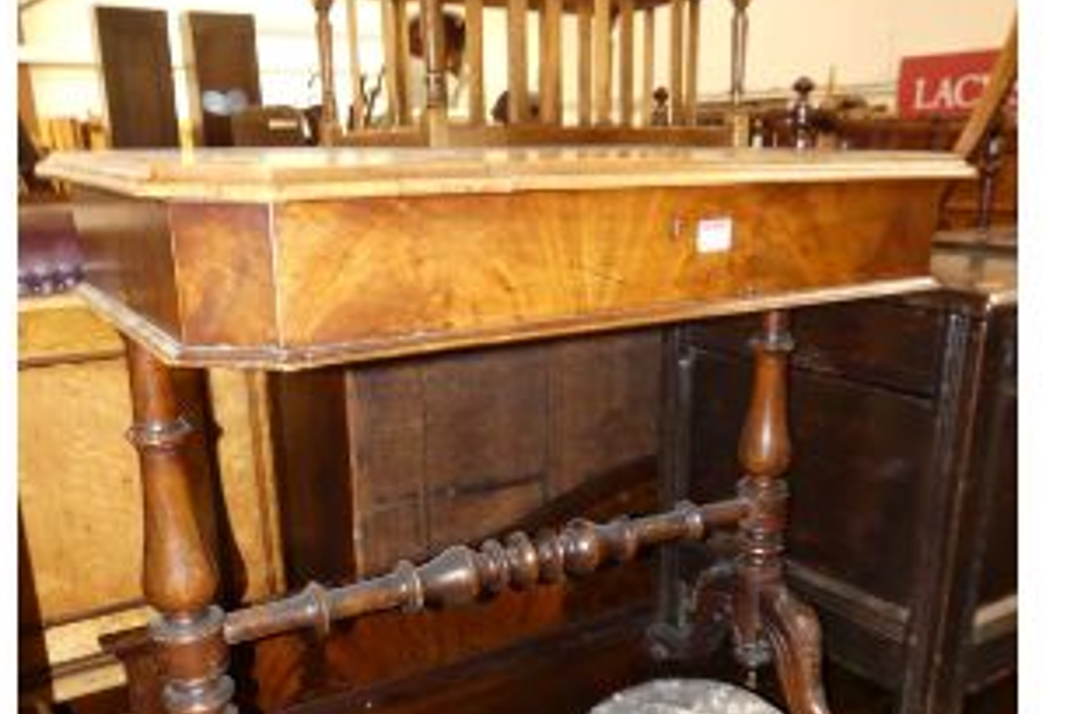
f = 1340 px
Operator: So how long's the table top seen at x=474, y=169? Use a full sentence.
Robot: The maximum extent of the table top seen at x=474, y=169 is roughly 0.82 meters.
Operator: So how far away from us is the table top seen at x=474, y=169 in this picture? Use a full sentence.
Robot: The table top seen at x=474, y=169 lies at roughly 1.21 meters from the camera.
